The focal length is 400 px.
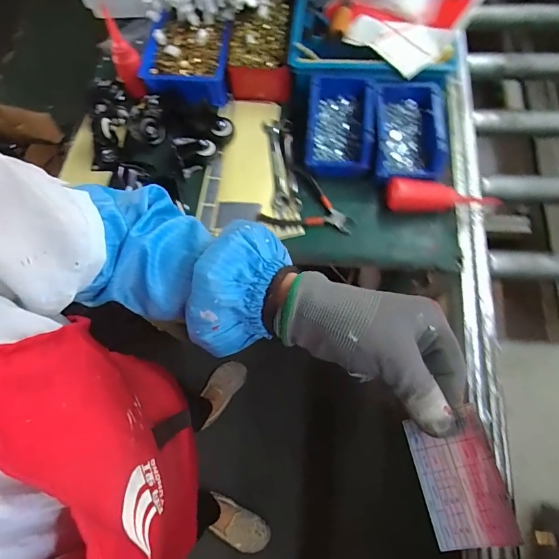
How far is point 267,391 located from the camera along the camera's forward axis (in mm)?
1238

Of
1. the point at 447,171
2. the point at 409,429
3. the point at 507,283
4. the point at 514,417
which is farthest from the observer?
the point at 507,283

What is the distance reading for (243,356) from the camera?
1.257m

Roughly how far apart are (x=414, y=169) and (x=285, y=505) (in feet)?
3.260

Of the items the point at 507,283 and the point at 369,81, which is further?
the point at 507,283

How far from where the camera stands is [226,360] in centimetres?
125.4

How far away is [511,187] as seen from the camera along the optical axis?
70.6 centimetres

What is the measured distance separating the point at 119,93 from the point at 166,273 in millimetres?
578

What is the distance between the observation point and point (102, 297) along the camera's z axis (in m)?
0.324

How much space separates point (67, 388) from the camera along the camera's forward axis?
23.3 cm

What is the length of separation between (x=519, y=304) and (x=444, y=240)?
0.620 metres

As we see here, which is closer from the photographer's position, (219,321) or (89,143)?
(219,321)

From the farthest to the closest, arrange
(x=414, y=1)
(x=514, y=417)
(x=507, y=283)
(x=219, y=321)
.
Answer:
(x=507, y=283) > (x=414, y=1) > (x=514, y=417) > (x=219, y=321)

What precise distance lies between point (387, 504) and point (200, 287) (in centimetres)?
109.0

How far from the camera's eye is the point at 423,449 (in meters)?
0.260

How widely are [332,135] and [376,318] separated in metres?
0.522

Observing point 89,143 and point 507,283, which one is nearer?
point 89,143

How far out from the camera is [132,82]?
716 millimetres

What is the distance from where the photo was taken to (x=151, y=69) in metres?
0.714

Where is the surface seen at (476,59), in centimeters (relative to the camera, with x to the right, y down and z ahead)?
(40.8, -45.5, 82.0)

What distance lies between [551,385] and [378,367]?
441 millimetres

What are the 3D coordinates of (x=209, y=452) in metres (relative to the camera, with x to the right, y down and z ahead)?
(-0.209, 0.520, 1.189)

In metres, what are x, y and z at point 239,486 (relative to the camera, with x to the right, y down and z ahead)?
(-0.117, 0.609, 1.164)
